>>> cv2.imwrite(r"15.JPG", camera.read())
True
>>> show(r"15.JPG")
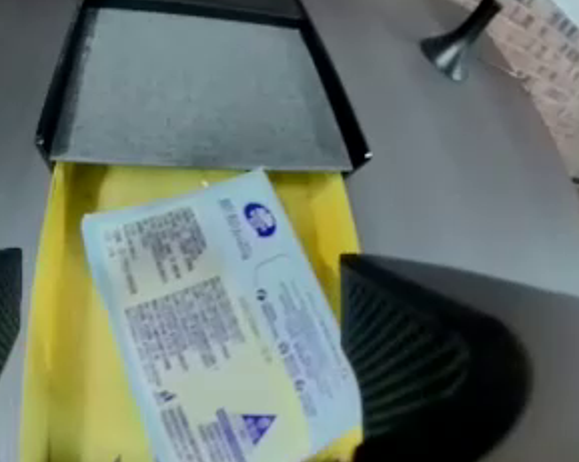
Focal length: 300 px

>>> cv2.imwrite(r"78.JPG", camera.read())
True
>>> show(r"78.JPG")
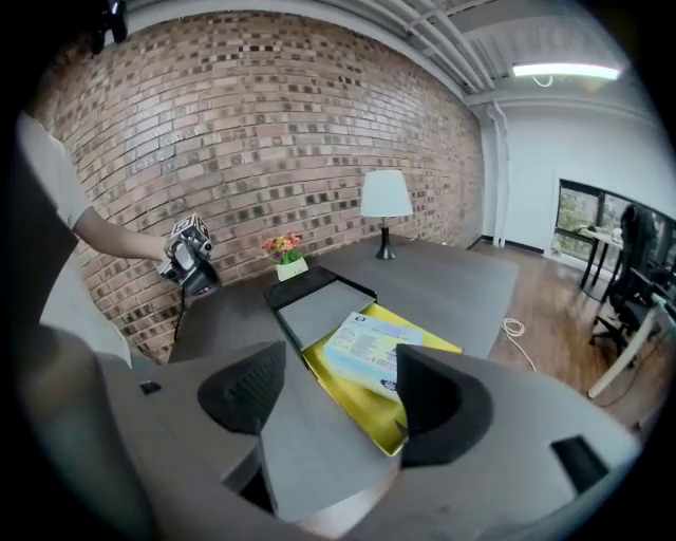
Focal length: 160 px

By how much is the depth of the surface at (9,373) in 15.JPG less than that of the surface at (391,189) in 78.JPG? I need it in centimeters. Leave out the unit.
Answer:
38.2
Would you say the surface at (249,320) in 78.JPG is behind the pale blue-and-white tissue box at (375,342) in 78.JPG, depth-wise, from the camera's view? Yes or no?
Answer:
yes
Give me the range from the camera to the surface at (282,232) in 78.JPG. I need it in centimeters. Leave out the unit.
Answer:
74.7
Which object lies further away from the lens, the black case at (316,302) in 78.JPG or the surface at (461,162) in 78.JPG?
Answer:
surface at (461,162) in 78.JPG
